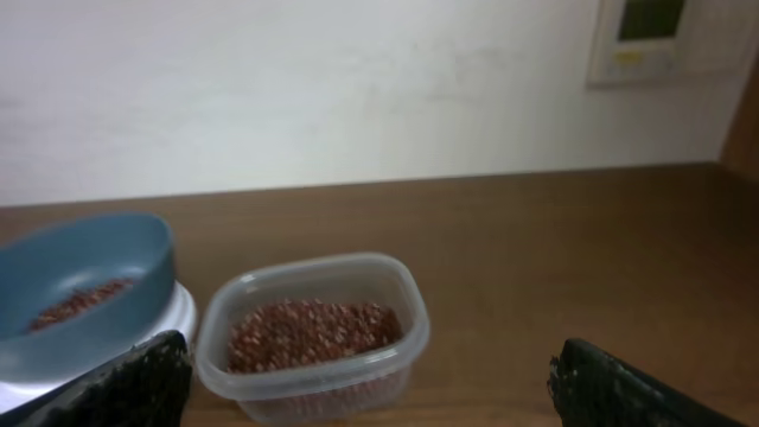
Q1. How far should you strafe to line up with the bowl @ (327, 390)? In millimetres, please. Positive means right.
A1. -30

Q2. How far should you strafe to line up with the scale @ (178, 319)? In millimetres, please. Positive means right.
A2. -180

Q3. Along the direction of approach, how far does the scale @ (178, 319) lie ahead of the tips? In millimetres, please.
A3. 201

Q4. How far is the bowl @ (327, 390) displaced vertically from the end effector's aim, in the end effector frame? In millimetres, please. Positive means down.
A4. 126

Q5. fingertips to the bowl @ (327, 390), forward component along the gripper's pointing direction only? In millimetres, please.
A5. 97

